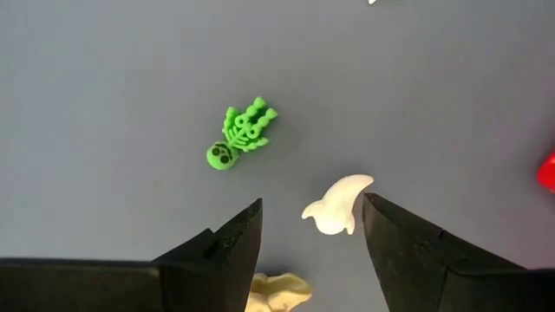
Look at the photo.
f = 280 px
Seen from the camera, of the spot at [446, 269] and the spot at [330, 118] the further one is the spot at [330, 118].
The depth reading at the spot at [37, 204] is five inches.
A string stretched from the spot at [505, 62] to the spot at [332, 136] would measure three inches.
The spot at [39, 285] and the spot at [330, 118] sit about four inches from each other.
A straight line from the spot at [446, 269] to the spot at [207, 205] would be four inches long.
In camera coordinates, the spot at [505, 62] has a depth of five inches.
